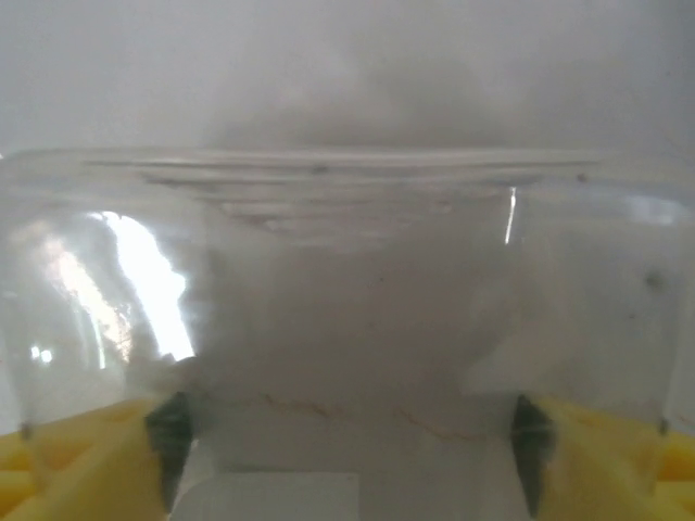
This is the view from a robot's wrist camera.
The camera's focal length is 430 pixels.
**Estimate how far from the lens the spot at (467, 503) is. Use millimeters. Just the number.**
99

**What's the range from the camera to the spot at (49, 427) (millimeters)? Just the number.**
91

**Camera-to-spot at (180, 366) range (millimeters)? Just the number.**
90

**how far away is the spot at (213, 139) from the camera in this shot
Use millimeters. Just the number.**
79

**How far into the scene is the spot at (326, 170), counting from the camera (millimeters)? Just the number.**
79

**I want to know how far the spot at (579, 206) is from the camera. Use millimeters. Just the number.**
80

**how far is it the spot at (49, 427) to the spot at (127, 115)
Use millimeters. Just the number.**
68

